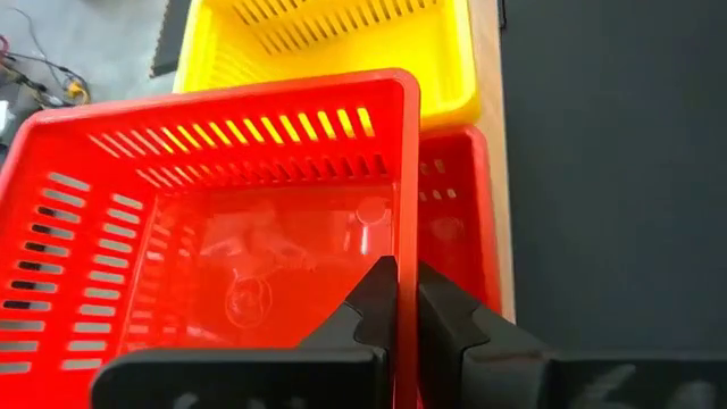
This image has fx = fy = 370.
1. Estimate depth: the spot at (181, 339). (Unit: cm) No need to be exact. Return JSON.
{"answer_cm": 17}
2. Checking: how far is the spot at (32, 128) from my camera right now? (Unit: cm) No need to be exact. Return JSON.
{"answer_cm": 15}
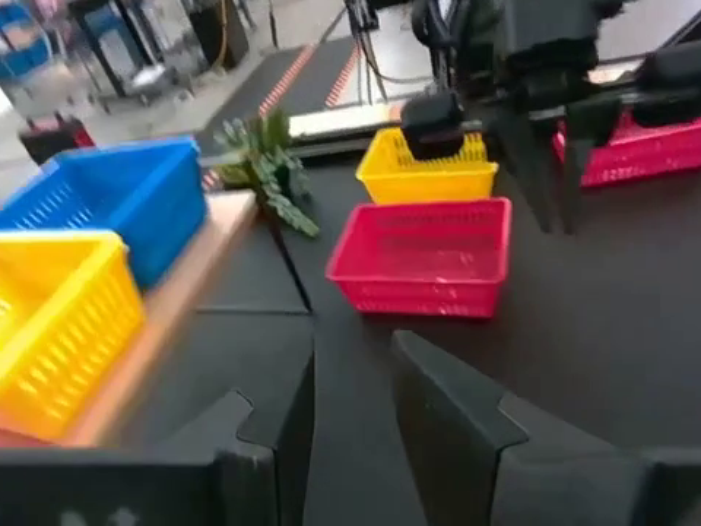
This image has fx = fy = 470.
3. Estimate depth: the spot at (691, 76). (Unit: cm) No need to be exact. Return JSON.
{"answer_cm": 29}
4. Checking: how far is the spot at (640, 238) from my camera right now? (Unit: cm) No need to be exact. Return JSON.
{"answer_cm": 46}
